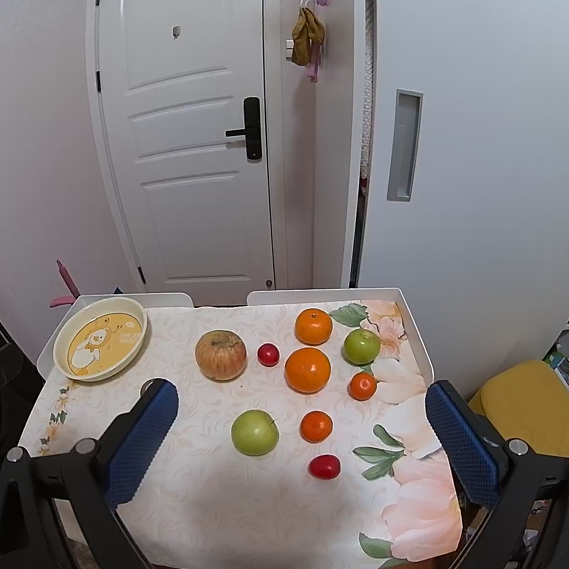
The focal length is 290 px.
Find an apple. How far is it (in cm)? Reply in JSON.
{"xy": [221, 355], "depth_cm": 37.0}
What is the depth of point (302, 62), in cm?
54.1
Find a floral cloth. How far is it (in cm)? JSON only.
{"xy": [221, 499], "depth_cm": 27.1}
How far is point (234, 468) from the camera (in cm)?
30.3
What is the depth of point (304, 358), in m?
0.377
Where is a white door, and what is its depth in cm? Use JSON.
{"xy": [188, 141], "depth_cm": 107.0}
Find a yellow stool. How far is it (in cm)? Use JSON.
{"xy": [533, 408], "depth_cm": 63.2}
